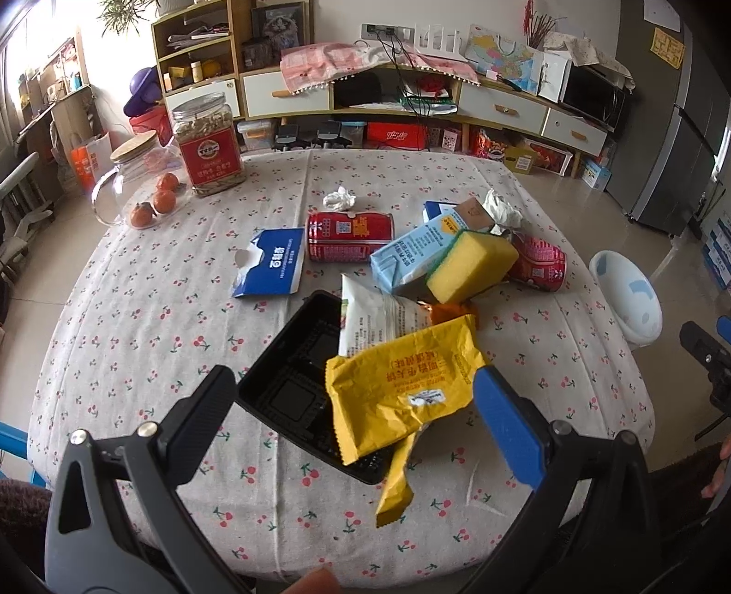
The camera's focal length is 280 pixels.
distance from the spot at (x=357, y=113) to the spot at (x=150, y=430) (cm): 127.5
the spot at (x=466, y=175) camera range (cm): 43.3
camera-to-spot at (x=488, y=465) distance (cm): 17.9
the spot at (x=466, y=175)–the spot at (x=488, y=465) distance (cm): 42.9
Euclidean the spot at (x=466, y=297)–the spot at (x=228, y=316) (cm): 22.2
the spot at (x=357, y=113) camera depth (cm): 103.2
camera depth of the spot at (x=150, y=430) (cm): 5.9
